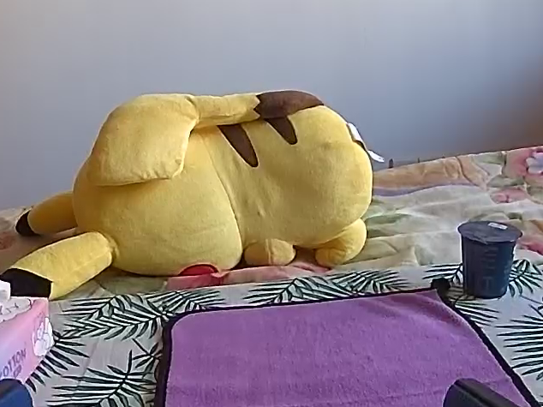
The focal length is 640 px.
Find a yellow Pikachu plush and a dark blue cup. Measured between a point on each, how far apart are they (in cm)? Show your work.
Yellow Pikachu plush: at (181, 182), depth ≈ 75.6 cm
Dark blue cup: at (486, 241), depth ≈ 61.1 cm
Difference across the image ≈ 32.4 cm
Depth difference = 75.6 − 61.1 = 14.5 cm
Distance = √(difference across the image² + depth difference²) = √(32.4² + 14.5²) = 35.5 cm
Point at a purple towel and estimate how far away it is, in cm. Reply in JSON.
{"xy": [295, 399], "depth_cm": 47.3}
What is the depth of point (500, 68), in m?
1.789
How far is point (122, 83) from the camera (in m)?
1.726
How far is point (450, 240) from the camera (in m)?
0.838
